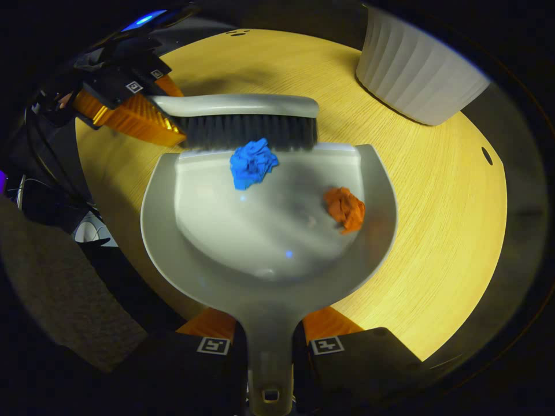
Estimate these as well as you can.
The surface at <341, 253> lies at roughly 15.2 cm from the camera.
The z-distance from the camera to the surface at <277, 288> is 13.4 cm.
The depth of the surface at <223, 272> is 14.3 cm.
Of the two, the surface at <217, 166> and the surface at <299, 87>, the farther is the surface at <299, 87>.
